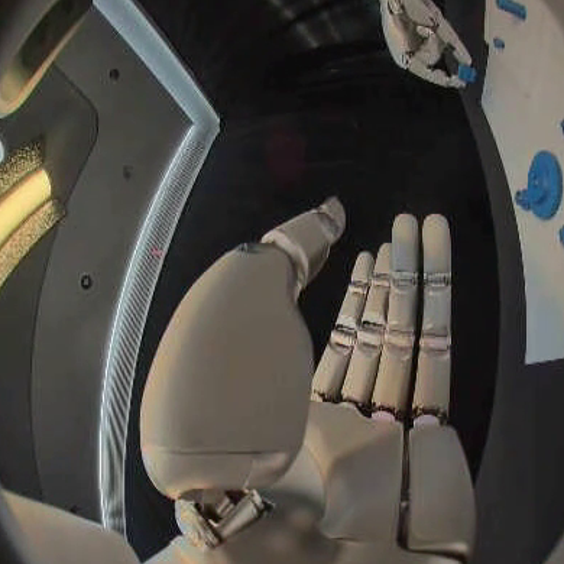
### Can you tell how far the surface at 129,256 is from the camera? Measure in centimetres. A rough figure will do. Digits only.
109

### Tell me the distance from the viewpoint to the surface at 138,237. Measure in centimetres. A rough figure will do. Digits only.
113

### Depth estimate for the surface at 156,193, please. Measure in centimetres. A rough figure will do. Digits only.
122

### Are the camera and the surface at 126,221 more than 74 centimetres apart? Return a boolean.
True

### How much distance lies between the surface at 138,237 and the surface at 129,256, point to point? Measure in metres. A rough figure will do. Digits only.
0.12

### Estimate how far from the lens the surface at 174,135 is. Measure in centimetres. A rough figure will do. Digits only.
128

